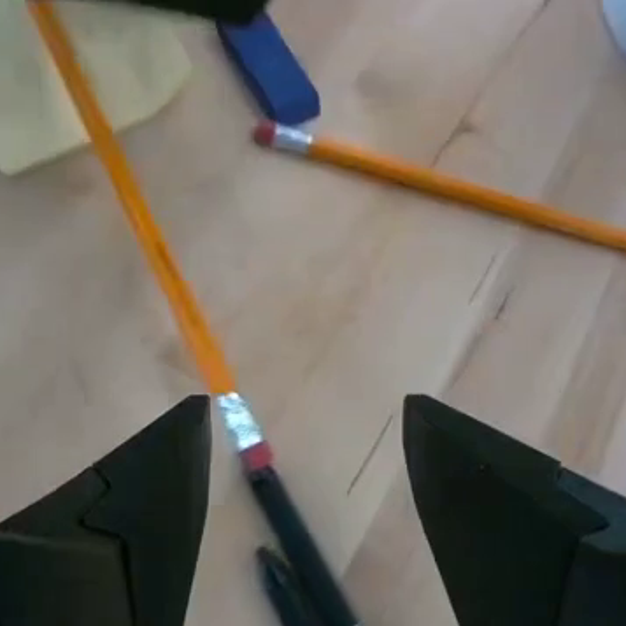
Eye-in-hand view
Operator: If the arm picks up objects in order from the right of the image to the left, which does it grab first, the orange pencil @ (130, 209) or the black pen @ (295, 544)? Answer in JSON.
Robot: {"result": "the black pen"}
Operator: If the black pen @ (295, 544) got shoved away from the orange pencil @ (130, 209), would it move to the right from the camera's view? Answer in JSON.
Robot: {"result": "yes"}
